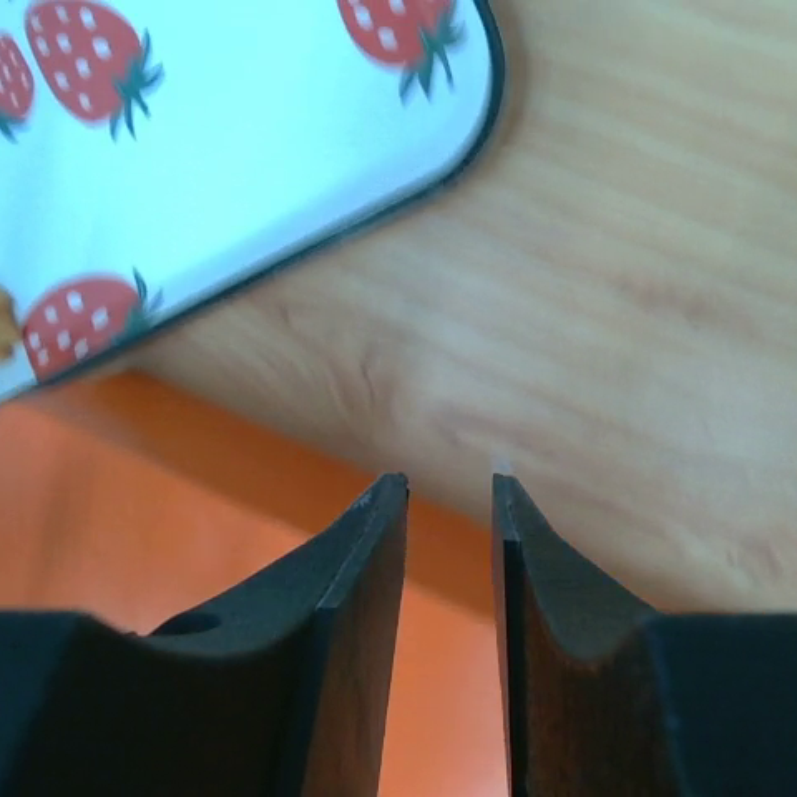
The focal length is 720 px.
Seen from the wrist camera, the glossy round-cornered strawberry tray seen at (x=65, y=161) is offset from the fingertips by 171 mm left.
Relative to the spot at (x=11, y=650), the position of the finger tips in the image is higher.
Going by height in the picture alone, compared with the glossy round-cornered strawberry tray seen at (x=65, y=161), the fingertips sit lower.
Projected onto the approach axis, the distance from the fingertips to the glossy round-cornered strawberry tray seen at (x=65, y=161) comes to 191 mm.
